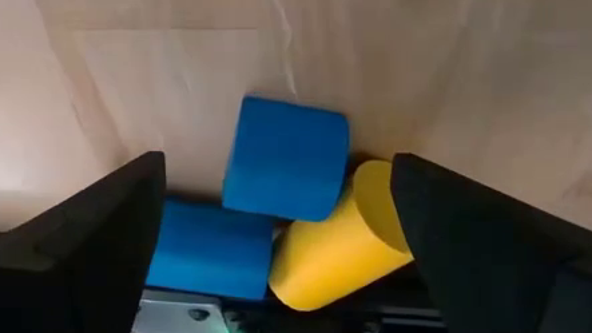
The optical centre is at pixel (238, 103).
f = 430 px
Question: What is the camera-relative position of the yellow cylinder, in centimetres, with the axes x right, y down, z forward?
Answer: 3.0, 4.4, 12.8

